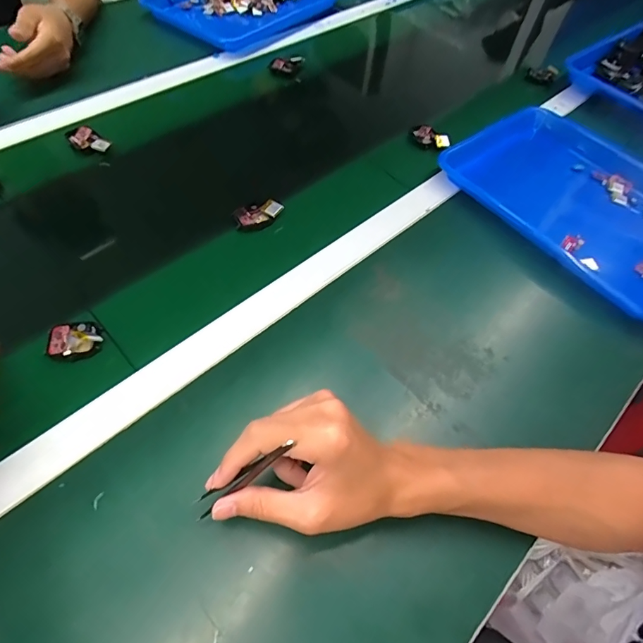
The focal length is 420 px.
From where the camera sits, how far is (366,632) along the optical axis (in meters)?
0.308

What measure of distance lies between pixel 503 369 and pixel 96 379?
0.405 m

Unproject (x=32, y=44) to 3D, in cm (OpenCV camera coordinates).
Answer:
(-40.0, -38.4, 58.7)

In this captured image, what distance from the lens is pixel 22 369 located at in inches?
15.05

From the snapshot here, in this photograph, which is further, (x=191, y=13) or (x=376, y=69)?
(x=376, y=69)

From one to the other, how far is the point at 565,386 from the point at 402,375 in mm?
172

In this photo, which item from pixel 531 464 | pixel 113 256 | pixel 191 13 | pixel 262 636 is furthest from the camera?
pixel 113 256

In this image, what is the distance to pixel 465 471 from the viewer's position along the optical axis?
31.6 cm

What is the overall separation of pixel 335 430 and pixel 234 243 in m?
0.352

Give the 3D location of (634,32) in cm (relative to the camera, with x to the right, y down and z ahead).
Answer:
(58.8, -54.3, 79.7)

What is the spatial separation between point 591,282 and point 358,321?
27.4 cm

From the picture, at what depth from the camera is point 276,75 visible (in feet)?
2.324

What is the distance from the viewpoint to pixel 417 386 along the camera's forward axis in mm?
409

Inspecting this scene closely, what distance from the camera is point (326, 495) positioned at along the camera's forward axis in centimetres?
27.6

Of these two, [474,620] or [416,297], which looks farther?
[416,297]

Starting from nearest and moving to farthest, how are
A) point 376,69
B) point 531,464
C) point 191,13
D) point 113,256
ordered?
1. point 531,464
2. point 191,13
3. point 113,256
4. point 376,69

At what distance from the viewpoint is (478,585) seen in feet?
1.062

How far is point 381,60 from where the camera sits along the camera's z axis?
82.56 inches

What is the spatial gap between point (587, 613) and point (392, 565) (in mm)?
617

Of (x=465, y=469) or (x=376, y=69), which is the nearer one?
(x=465, y=469)

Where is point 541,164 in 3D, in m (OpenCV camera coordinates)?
(0.321, -0.228, 0.617)

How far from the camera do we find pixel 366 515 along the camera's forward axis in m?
0.289

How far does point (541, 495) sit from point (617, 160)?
515 millimetres
